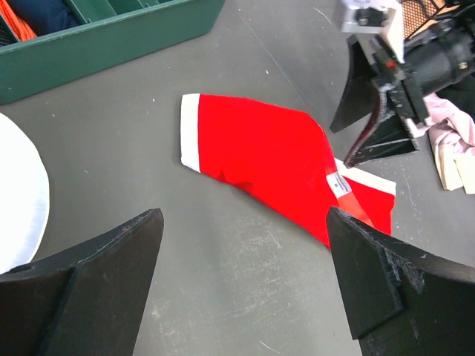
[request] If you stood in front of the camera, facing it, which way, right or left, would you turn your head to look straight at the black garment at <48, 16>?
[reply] right
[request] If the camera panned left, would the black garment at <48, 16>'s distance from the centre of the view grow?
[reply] no
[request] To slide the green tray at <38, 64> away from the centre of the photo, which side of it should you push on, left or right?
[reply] right
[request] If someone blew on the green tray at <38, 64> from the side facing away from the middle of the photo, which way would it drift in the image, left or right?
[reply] right
